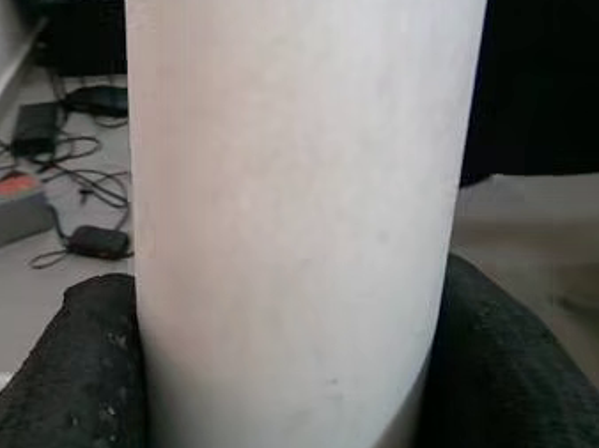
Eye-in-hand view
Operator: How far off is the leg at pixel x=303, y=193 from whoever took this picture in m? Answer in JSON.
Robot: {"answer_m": 0.063}
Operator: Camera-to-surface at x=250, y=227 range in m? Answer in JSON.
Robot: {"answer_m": 0.064}
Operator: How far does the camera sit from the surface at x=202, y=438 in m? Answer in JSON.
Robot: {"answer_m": 0.072}
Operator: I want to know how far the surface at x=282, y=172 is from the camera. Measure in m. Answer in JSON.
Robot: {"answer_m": 0.062}
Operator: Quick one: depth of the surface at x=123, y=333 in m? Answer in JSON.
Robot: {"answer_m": 0.071}
